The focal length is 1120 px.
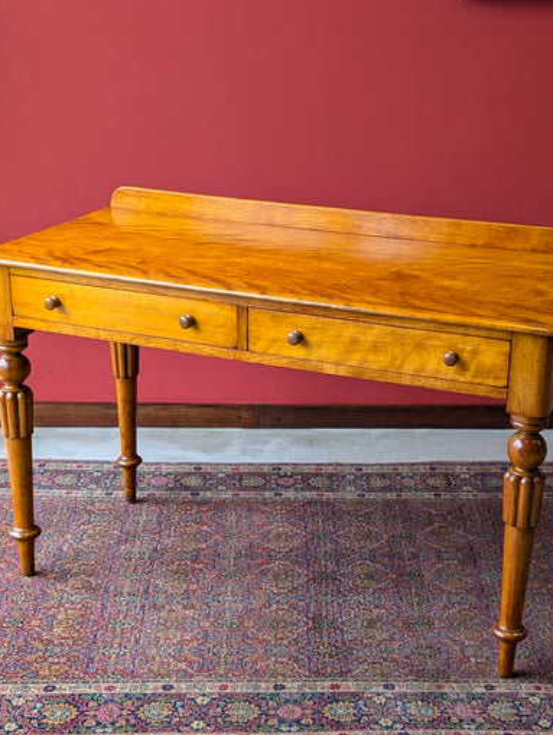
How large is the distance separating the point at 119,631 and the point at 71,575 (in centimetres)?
33

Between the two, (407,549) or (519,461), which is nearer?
(519,461)

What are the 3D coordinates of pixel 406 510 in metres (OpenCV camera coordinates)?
(0.40, 0.44, 3.47)

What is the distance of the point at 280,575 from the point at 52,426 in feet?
4.62

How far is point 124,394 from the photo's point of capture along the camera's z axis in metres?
3.44

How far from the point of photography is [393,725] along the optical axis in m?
2.45

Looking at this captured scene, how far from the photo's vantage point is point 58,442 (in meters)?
3.99

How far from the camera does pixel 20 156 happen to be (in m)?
3.90

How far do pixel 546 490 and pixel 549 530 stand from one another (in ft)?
0.96

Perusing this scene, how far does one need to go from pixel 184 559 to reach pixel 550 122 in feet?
6.34

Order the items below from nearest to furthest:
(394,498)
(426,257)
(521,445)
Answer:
1. (521,445)
2. (426,257)
3. (394,498)

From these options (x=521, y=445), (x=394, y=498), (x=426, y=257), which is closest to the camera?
(x=521, y=445)

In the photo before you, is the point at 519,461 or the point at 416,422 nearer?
the point at 519,461

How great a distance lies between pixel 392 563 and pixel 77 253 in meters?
1.22

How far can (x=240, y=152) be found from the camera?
3.88 m

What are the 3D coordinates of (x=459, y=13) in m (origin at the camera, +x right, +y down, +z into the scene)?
(0.60, -1.17, 3.73)

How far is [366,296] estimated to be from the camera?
2.48 metres

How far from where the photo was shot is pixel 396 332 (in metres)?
2.43

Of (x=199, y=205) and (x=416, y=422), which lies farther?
(x=416, y=422)

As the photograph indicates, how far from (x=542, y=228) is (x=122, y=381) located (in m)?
1.34

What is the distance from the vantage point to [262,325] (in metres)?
2.57

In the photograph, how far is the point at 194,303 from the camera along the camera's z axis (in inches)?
103

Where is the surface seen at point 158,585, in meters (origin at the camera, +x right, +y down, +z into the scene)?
(-0.32, 0.59, 3.03)
